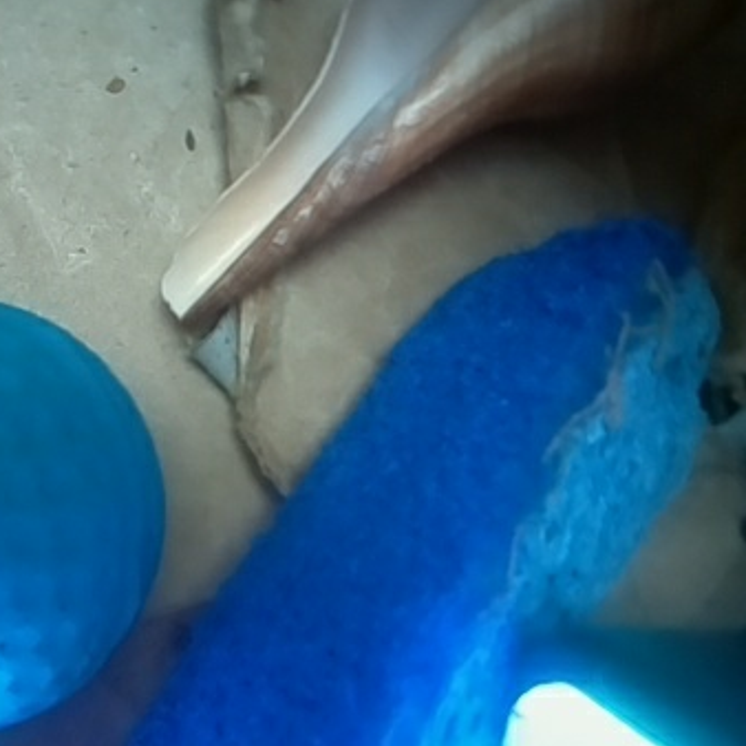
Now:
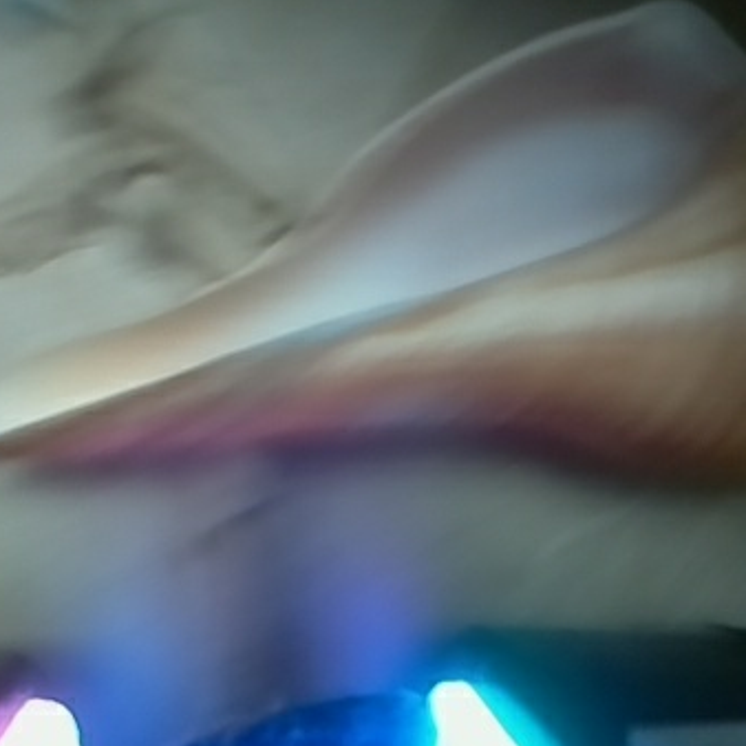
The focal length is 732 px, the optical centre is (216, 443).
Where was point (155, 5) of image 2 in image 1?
out of view
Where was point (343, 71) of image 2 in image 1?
out of view
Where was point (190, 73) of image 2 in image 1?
out of view
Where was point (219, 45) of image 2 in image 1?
out of view
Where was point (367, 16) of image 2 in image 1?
out of view
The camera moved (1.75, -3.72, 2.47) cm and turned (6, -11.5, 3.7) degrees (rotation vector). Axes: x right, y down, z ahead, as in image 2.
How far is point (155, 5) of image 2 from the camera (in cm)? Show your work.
Same point in image 1: out of view, so can't triangulate
Estimated depth ~ 6.7 cm
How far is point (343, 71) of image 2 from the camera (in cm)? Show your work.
Same point in image 1: out of view, so can't triangulate
Estimated depth ~ 6.7 cm
